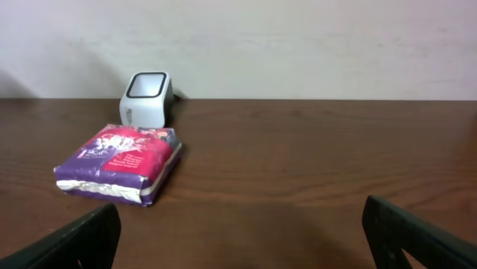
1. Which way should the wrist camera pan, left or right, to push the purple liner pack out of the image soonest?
right
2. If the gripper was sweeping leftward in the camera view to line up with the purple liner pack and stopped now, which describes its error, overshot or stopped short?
stopped short
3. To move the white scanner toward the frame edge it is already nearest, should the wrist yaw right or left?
right
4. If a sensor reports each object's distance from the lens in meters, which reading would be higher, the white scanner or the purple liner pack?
the white scanner
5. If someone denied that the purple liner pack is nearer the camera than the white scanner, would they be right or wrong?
wrong
